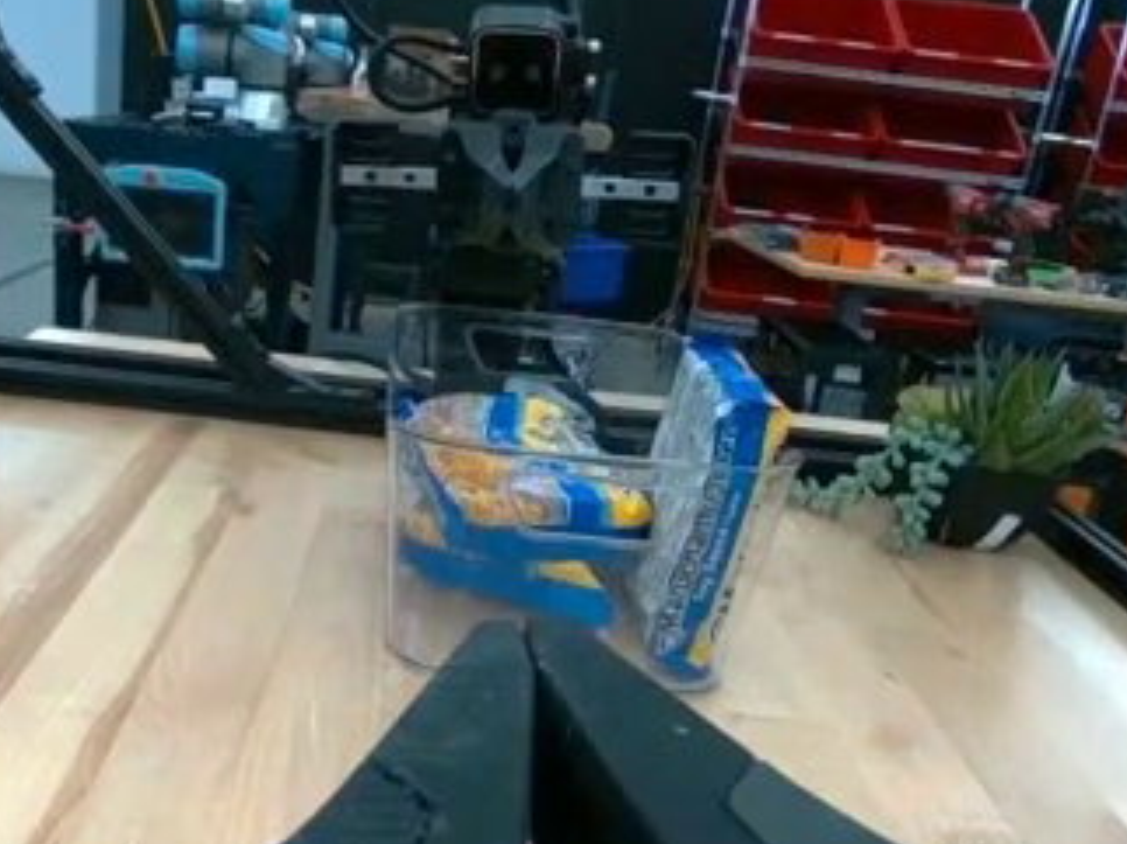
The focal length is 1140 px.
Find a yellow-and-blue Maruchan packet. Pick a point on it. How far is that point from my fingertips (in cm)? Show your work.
Where the fingertips would meet: at (515, 661), depth ≈ 10.9 cm
Yellow-and-blue Maruchan packet: at (722, 429), depth ≈ 45.7 cm
Ahead = object depth − fingertip depth = 45.7 − 10.9 = 34.8 cm
Right of the fingertips ≈ 11.7 cm
Down from the fingertips ≈ -3.4 cm
Total distance = √(ahead² + right² + down²) = √(34.8² + 11.7² + (-3.4)²) = 36.9 cm
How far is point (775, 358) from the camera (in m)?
3.125
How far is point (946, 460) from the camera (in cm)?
63.9
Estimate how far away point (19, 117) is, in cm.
70.9
